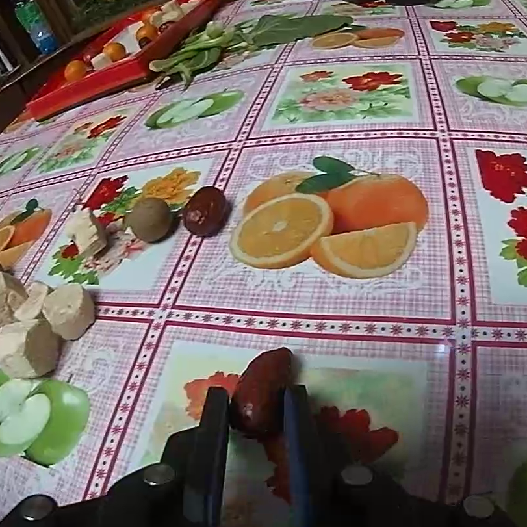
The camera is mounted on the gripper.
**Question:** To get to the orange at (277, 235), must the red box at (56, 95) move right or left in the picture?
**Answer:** Right.

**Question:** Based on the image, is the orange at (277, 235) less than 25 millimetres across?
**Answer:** No.

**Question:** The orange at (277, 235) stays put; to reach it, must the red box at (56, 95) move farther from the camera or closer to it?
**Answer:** Closer.

